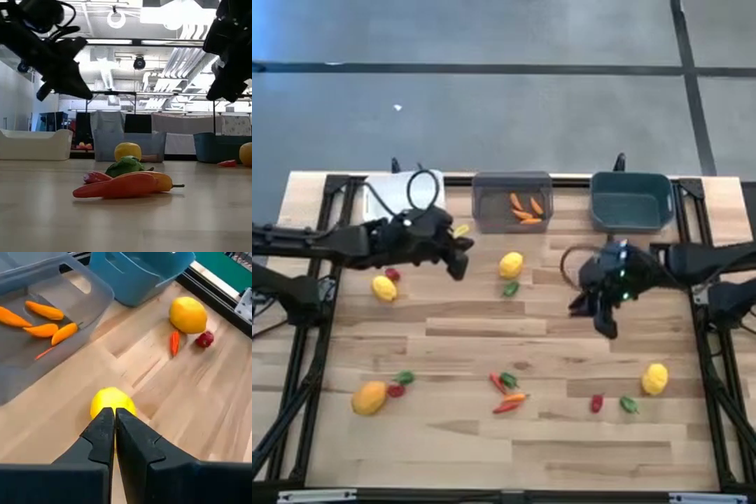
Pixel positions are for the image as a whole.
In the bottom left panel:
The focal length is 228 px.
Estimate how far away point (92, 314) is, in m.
0.369
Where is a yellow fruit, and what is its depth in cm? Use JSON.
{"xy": [111, 400], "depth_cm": 23.6}
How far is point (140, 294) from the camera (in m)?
0.385
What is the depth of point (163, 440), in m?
0.071
